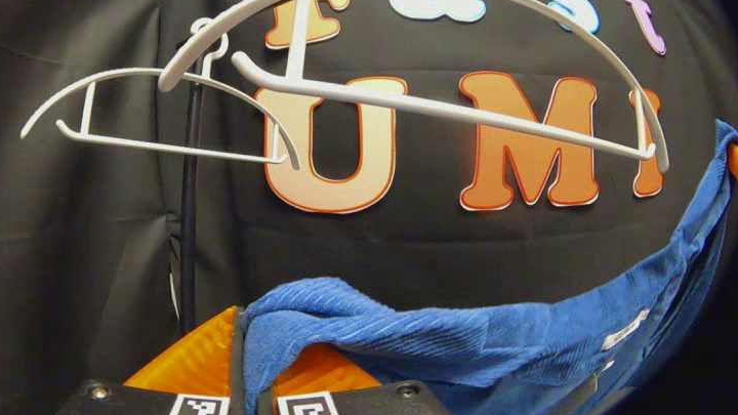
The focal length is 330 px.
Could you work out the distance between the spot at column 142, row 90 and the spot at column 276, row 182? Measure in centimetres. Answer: 43.8cm
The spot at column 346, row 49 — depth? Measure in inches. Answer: 24.2in
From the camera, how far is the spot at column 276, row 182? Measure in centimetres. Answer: 67.2cm
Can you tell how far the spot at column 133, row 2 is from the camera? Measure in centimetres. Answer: 52.5cm
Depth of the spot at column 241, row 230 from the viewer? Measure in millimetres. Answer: 697mm
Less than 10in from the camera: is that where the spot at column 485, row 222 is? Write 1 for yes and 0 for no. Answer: 0
